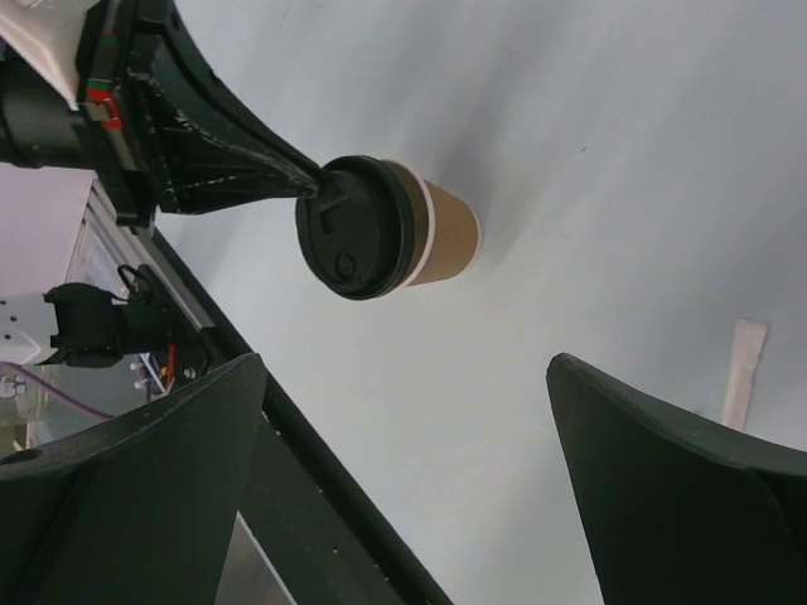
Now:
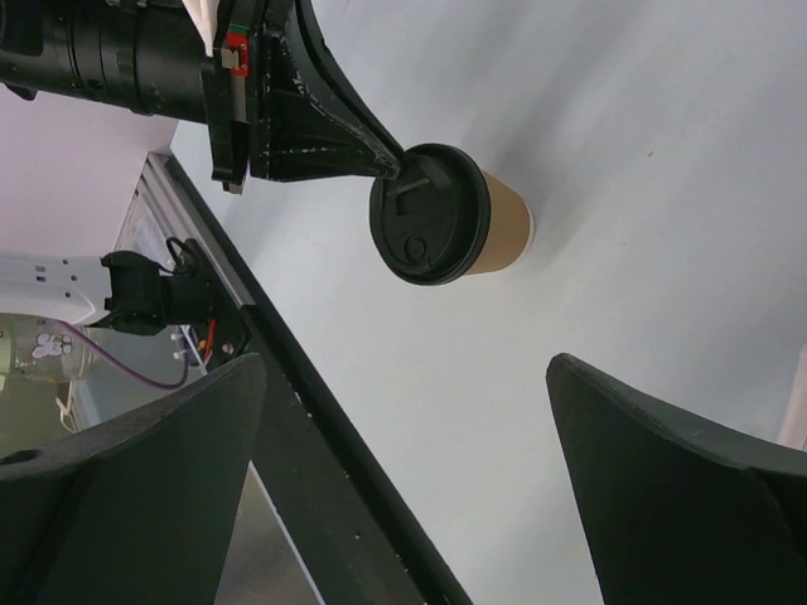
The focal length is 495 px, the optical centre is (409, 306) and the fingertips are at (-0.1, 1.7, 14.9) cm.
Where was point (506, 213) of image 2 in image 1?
[448, 219]
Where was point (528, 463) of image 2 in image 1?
[498, 460]
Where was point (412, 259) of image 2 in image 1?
[344, 276]
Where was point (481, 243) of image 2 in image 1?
[411, 255]
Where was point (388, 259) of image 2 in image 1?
[322, 277]
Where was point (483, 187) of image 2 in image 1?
[406, 197]
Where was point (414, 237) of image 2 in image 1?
[342, 255]
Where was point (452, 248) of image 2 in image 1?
[379, 263]
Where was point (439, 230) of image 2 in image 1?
[364, 245]
